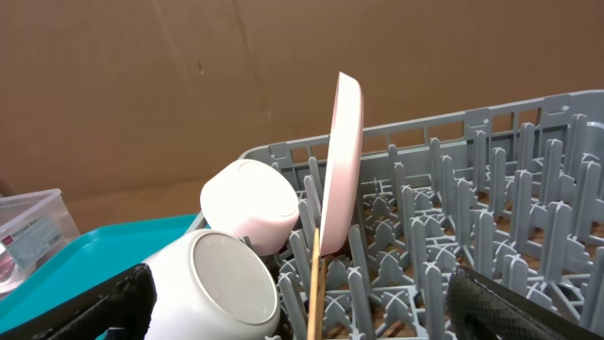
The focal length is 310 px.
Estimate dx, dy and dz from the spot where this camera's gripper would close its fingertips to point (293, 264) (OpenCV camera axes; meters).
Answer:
(-0.007, 0.070, 0.241)

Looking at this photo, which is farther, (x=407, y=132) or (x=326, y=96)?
(x=326, y=96)

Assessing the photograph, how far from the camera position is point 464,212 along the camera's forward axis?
299mm

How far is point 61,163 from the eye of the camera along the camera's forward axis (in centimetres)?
74.7

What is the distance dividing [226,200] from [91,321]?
260 millimetres

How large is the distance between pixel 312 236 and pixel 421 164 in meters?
0.209

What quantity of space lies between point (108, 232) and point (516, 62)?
0.762 m

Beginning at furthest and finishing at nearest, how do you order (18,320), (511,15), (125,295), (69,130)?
1. (69,130)
2. (511,15)
3. (18,320)
4. (125,295)

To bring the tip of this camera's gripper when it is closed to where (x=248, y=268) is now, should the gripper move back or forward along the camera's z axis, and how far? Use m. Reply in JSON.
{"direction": "forward", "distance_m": 0.155}

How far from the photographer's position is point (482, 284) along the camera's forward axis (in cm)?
7.9

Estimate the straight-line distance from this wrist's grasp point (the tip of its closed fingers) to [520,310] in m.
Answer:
0.056

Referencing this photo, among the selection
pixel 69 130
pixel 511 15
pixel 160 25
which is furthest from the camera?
pixel 69 130

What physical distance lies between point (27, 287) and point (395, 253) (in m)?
0.521

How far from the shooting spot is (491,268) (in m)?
0.260

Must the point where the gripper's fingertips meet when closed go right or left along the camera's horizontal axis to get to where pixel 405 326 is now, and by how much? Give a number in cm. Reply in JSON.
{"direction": "right", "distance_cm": 9.2}

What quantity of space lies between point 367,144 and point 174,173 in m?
0.460

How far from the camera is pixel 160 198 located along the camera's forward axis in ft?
2.147

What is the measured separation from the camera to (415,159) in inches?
17.20

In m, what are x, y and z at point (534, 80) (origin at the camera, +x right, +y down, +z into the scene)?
(0.399, -0.149, 0.514)

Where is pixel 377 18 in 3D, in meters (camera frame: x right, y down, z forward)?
(0.129, -0.249, 0.505)

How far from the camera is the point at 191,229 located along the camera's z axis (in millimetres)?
302

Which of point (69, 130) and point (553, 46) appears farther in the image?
point (69, 130)

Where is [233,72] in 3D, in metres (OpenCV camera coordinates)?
(-0.124, -0.182, 0.576)

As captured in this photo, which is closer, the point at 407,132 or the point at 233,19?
the point at 407,132

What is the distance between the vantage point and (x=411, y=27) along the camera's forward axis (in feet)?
1.653

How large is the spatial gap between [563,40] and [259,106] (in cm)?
52.0

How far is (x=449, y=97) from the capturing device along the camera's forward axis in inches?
21.43
